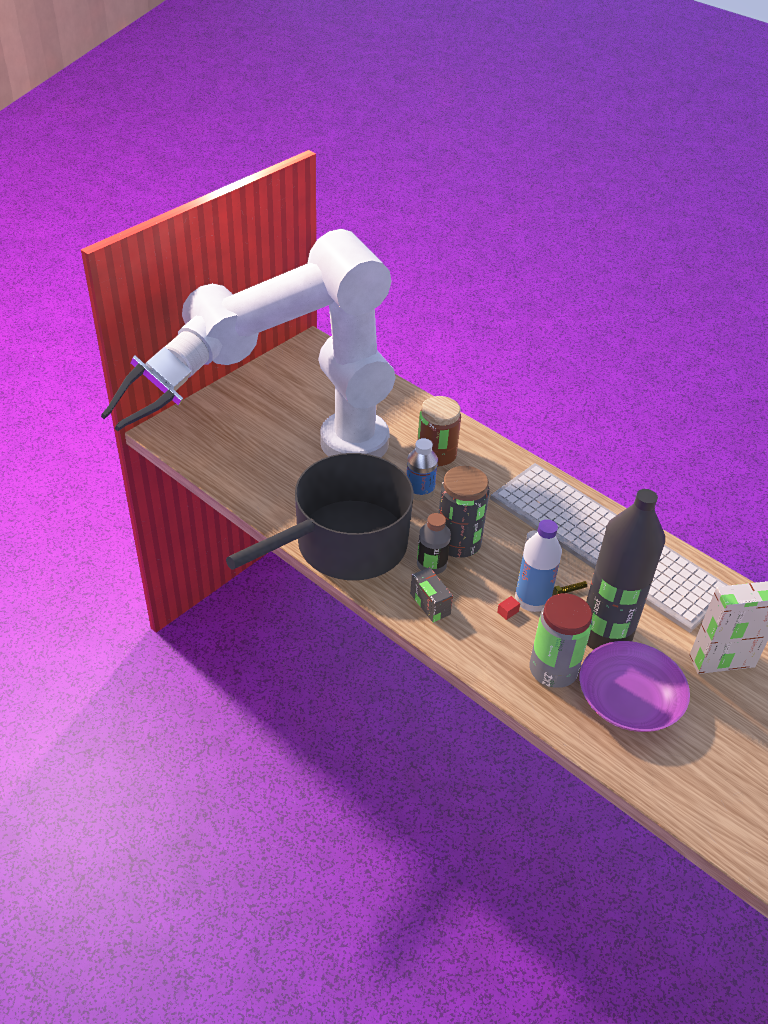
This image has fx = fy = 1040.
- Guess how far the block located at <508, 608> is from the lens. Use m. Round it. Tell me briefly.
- 1.7 m.
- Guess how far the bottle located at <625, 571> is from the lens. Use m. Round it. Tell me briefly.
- 1.5 m.
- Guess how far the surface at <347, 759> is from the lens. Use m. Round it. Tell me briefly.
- 2.2 m.
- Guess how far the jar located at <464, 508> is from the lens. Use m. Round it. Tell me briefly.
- 1.7 m.
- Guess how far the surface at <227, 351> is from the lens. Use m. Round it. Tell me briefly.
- 1.8 m.
